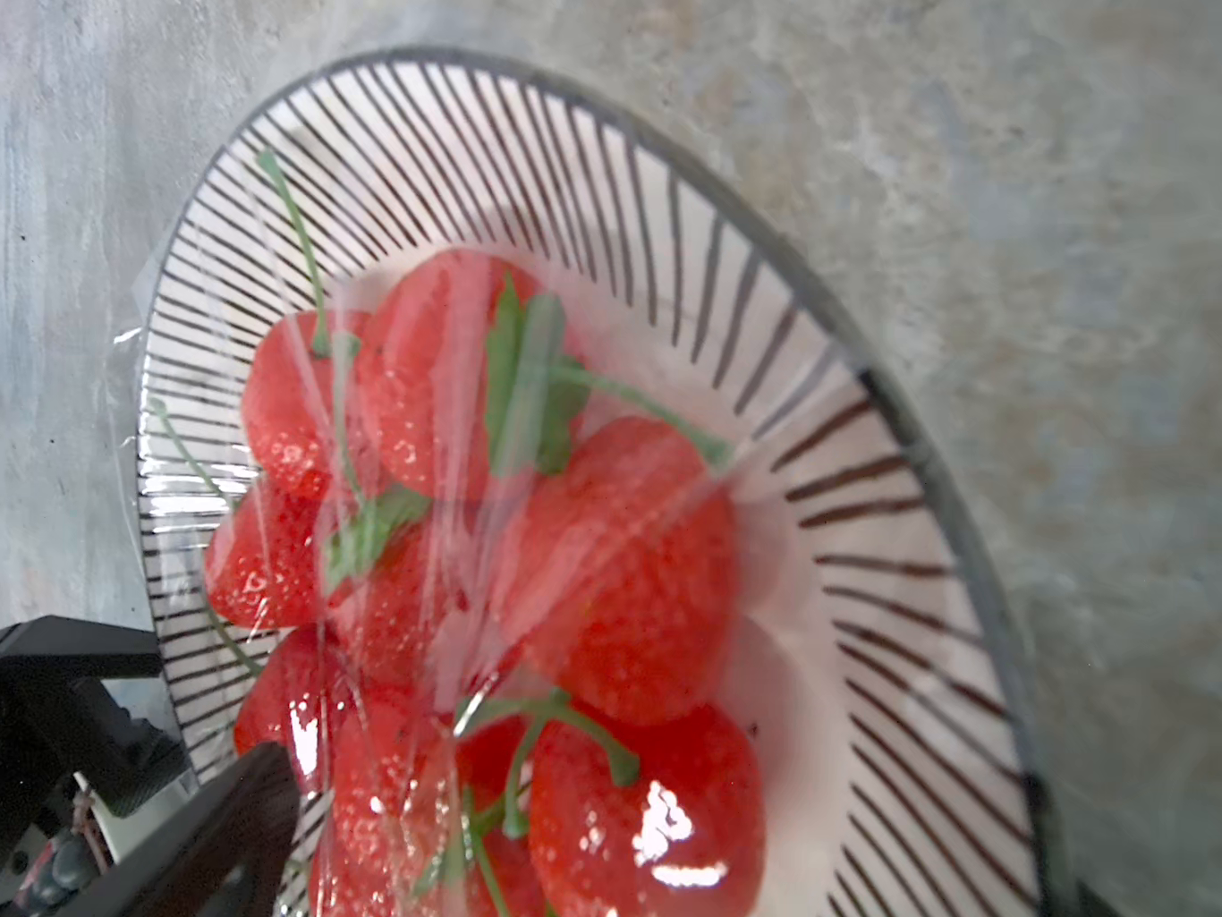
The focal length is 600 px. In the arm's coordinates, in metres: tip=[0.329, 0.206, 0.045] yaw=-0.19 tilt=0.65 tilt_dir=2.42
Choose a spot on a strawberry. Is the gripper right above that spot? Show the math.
Strawberry: pixel (614, 571)
Going straight down, the gripper lands at: (602, 773)
Error right in the image ≈ 0.003 m
Error up in the image ≈ 0.033 m
Image right, in the arm's axes = (cos(yaw), sin(yaw)) = (cos(-0.19), sin(-0.19)) = (0.982, -0.189)
Image up, in the arm's axes = (-sin(yaw), cos(yaw)) = (0.189, 0.982)
Move = error right × image right + error up × image up = 0.003 × (0.982, -0.189) + 0.033 × (0.189, 0.982) = (0.009, 0.032) m
New position = tip + move = (0.329, 0.206) + (0.009, 0.032) = (0.338, 0.238) m
Length of the move = √(0.009² + 0.032²) = 0.033 m
Lined up (within 0.02 m)? 0.033 ≥ 0.02, so no
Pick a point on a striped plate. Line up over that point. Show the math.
Striped plate: pixel (429, 146)
Going straight down, the gripper lands at: (602, 773)
Error right in the image ≈ -0.046 m
Error up in the image ≈ 0.097 m
Image right, in the arm's axes = (cos(yaw), sin(yaw)) = (cos(-0.19), sin(-0.19)) = (0.982, -0.189)
Image up, in the arm's axes = (-sin(yaw), cos(yaw)) = (0.189, 0.982)
Move = error right × image right + error up × image up = -0.046 × (0.982, -0.189) + 0.097 × (0.189, 0.982) = (-0.027, 0.104) m
New position = tip + move = (0.329, 0.206) + (-0.027, 0.104) = (0.302, 0.310) m
Length of the move = √((-0.027)² + 0.104²) = 0.107 m
Lined up to begin with (within 0.02 m)? 0.107 ≥ 0.02, so no
